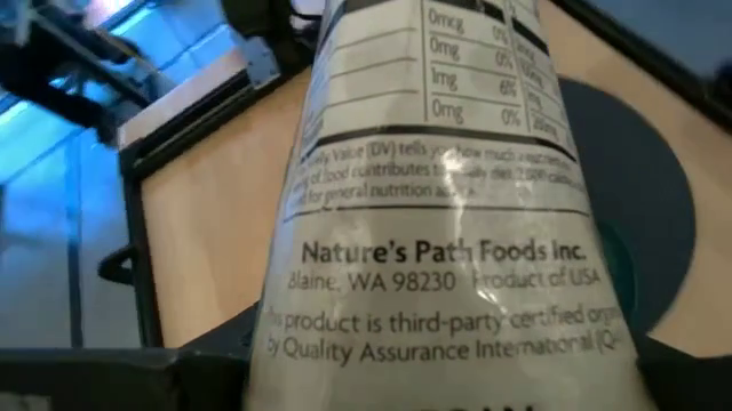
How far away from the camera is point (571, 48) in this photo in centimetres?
47.5

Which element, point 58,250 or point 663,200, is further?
point 58,250

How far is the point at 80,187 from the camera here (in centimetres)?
234.3

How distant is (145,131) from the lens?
28.15 inches

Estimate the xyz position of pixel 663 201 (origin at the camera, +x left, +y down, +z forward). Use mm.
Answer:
(-297, -8, 369)

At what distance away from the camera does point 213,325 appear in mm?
505

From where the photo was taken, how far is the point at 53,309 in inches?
78.00

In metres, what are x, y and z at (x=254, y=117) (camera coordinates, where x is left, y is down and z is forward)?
(0.198, -0.160, 0.637)

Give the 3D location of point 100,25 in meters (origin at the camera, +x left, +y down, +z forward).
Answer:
(1.822, -1.245, 2.475)

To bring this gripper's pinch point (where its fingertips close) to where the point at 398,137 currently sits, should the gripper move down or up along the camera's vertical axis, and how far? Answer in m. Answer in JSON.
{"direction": "up", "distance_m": 0.031}

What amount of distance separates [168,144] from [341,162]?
0.725 meters

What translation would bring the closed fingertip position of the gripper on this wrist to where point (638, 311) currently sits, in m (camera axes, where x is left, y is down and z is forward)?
(-0.237, 0.075, 0.227)

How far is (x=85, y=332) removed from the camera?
1.824 m

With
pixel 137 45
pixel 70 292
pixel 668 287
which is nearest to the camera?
pixel 668 287

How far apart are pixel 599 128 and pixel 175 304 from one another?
1.992 ft

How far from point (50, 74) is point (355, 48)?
9.354 ft

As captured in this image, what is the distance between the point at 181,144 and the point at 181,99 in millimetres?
111

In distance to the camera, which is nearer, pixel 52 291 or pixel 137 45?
pixel 52 291

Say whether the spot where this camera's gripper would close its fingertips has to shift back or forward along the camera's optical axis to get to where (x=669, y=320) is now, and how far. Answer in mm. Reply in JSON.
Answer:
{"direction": "forward", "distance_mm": 225}

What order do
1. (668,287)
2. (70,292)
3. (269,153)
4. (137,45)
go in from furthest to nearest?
1. (137,45)
2. (70,292)
3. (269,153)
4. (668,287)

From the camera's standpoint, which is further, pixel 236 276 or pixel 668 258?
pixel 236 276

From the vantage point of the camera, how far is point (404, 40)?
2.73 inches

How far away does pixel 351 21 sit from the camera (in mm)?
75

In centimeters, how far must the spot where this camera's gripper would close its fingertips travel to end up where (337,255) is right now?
5.7

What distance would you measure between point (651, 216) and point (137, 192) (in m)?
0.764

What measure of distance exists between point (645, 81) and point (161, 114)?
2.578ft

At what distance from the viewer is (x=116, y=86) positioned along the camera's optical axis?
6.798 feet
